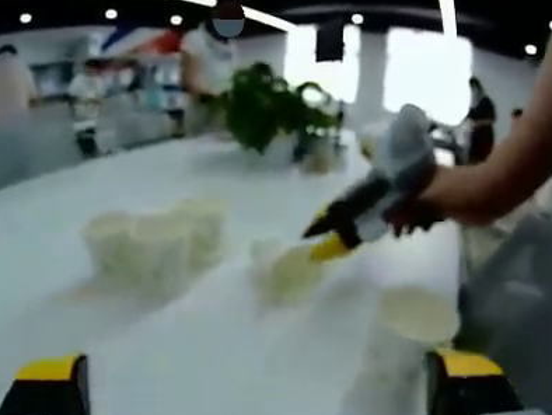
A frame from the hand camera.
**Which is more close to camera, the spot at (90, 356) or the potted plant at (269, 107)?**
the spot at (90, 356)

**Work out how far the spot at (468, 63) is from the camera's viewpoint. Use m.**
approximately 3.98 m

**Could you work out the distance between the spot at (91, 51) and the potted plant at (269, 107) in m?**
approximately 4.89 m

